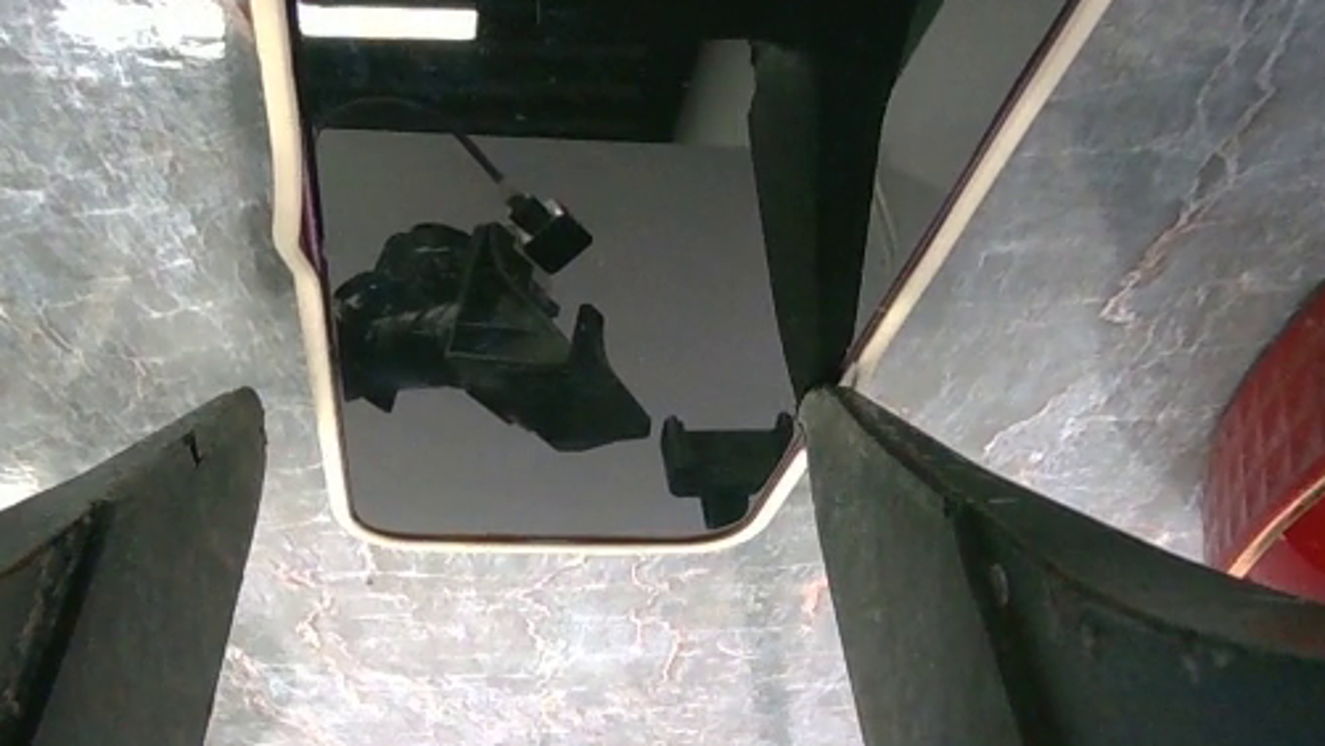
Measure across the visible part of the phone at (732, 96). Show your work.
Physical span ≈ 7.7 cm
Endpoints: (265, 96), (1045, 96)
Span in pixels = 1045 - 265 = 780 px
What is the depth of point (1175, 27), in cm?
10.9
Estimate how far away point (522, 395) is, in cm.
14.8
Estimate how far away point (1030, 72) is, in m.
0.100
